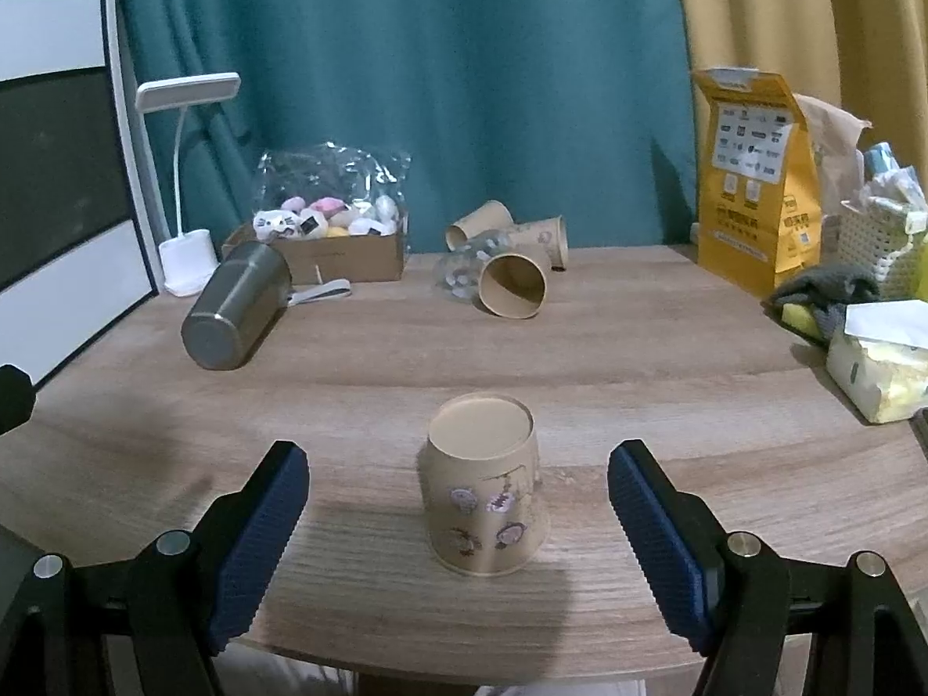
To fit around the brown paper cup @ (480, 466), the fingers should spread 6 centimeters.
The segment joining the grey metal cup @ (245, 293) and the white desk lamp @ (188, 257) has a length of 29 centimeters.
